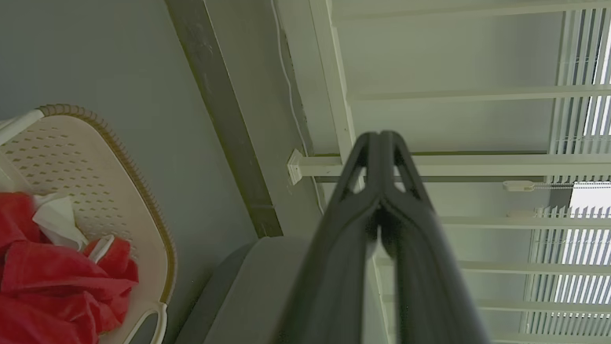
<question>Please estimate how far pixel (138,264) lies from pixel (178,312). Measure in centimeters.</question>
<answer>24.6</answer>
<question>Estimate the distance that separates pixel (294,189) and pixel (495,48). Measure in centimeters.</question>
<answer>66.6</answer>
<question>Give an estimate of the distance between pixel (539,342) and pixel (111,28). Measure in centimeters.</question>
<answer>155.0</answer>
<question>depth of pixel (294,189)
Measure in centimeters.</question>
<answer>109.7</answer>
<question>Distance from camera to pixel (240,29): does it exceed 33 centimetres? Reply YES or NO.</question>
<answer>YES</answer>
